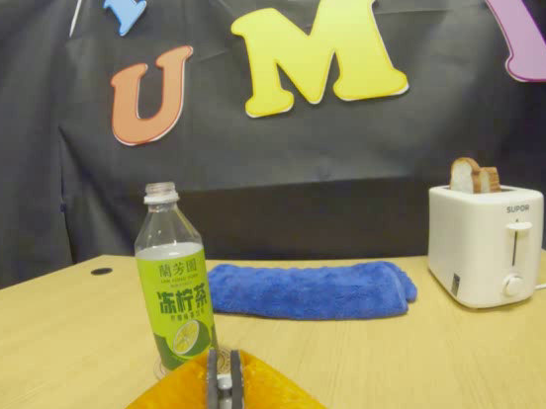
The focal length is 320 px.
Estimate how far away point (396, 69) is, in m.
0.489
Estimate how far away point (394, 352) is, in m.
0.272
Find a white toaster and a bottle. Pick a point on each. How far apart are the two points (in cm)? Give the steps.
White toaster: at (486, 223), depth: about 27.5 cm
Bottle: at (169, 241), depth: about 27.4 cm
Gap across the image: about 34.7 cm
Depth gap = 27.5 - 27.4 = 0.1 cm
Total distance = sqrt(gap across the image^2 + depth gap^2) = sqrt(34.7^2 + 0.1^2) = 34.7 cm
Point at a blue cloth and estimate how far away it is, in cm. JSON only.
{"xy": [367, 290], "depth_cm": 40.9}
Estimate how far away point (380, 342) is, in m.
0.300
